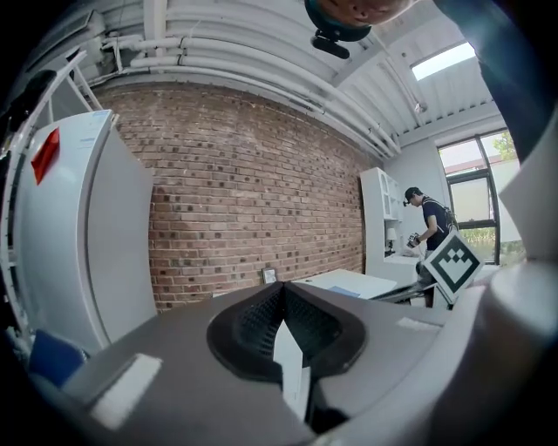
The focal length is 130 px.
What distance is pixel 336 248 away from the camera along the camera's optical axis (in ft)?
4.253

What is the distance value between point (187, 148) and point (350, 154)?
1872 mm

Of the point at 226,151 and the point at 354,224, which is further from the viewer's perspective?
the point at 354,224

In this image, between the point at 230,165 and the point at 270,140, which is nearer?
the point at 230,165

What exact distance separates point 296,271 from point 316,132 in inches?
58.61

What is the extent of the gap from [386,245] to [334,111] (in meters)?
1.976

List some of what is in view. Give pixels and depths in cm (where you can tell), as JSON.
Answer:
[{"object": "desk", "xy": [344, 284], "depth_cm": 86.2}, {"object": "person", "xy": [426, 222]}]

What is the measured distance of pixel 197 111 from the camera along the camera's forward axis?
2.493ft

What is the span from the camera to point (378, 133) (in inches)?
58.17

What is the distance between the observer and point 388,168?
2.103 m

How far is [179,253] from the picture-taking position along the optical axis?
0.676 meters

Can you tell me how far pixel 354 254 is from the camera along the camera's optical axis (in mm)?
1437

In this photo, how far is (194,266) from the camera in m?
0.713

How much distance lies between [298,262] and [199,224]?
80.6 centimetres

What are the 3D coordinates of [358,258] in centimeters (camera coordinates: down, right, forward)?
(49.7, 97.4, 148.0)

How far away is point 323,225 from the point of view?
1231 millimetres

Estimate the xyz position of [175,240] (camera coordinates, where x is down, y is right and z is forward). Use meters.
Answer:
(0.135, -0.649, 0.674)

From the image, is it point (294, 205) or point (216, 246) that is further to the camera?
point (294, 205)
